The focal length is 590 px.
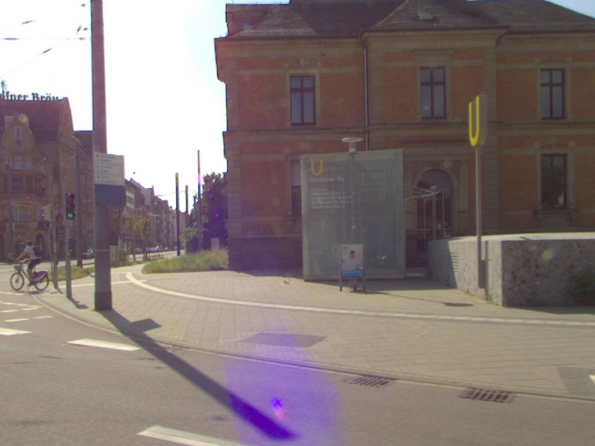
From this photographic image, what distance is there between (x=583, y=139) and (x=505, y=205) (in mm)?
4958

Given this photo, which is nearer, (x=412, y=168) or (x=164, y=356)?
(x=164, y=356)

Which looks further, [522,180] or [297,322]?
[522,180]

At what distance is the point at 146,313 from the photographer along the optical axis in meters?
13.2

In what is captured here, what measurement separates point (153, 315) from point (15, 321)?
300 centimetres

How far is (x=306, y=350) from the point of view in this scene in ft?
29.2

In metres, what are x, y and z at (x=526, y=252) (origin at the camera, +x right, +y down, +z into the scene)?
(4.65, 0.60, 12.68)

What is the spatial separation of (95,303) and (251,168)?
47.5 ft

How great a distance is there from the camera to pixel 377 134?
29.0 metres

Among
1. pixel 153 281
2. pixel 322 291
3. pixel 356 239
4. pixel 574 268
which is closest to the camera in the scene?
pixel 574 268

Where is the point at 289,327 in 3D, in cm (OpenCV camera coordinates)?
(-16, 187, 1086)

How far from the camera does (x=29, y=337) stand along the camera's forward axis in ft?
32.6

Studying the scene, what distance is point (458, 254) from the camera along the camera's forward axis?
53.9ft

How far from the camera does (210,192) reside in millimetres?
71674

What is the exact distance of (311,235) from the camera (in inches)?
803

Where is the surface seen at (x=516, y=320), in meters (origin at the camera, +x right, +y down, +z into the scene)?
(3.91, 1.70, 11.04)

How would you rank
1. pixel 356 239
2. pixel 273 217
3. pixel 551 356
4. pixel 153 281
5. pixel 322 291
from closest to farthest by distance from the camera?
1. pixel 551 356
2. pixel 322 291
3. pixel 356 239
4. pixel 153 281
5. pixel 273 217

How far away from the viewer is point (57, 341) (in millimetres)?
9575

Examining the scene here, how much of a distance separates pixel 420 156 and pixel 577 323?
62.4 ft

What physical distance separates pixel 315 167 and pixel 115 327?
10725mm

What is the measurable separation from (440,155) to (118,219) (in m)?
29.2

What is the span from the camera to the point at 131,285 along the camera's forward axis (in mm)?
21012

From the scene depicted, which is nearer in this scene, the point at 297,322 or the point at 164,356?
the point at 164,356
